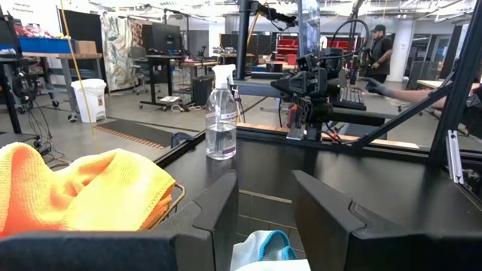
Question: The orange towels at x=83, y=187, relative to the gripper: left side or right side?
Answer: Left

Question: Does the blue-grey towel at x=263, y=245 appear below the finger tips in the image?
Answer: Yes

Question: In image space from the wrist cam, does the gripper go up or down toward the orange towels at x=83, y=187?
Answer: Down

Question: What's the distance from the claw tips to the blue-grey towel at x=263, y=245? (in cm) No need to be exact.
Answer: 17 cm

